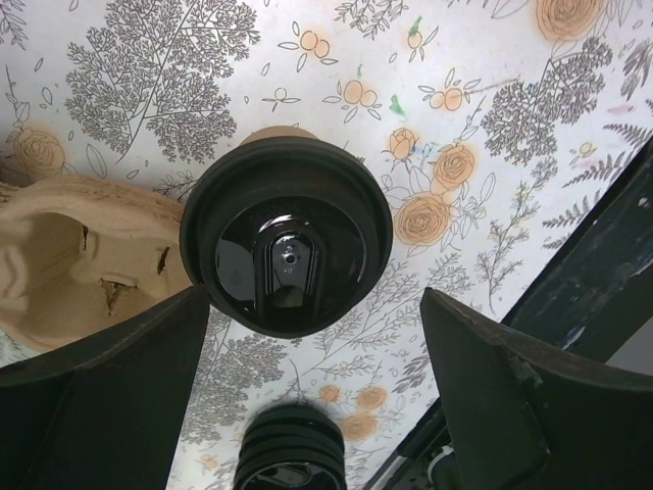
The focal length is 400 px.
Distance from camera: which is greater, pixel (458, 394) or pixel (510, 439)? pixel (458, 394)
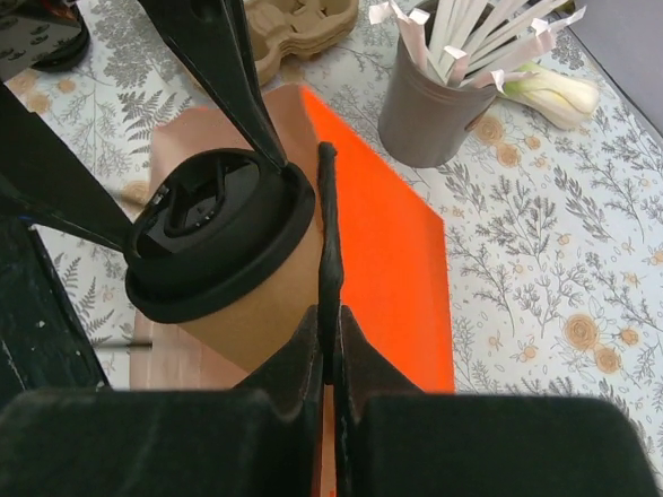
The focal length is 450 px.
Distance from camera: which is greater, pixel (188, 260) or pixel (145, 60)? pixel (145, 60)
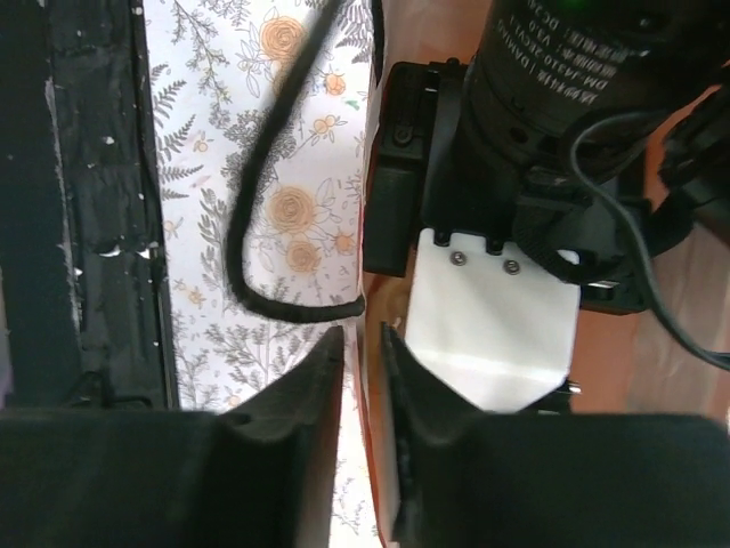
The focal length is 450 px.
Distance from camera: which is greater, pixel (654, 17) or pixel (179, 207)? pixel (179, 207)
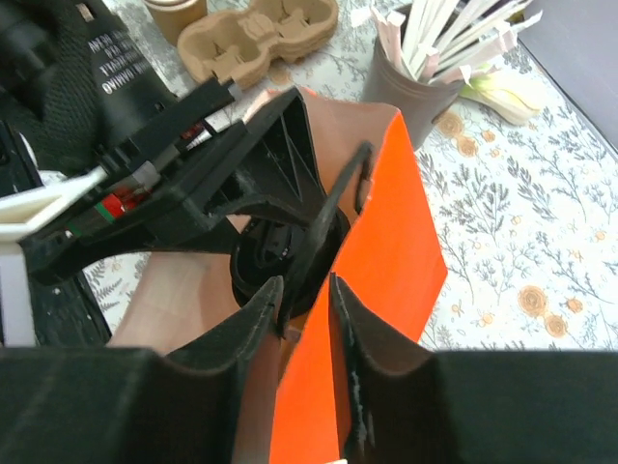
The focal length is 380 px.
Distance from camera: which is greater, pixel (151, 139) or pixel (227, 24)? pixel (227, 24)
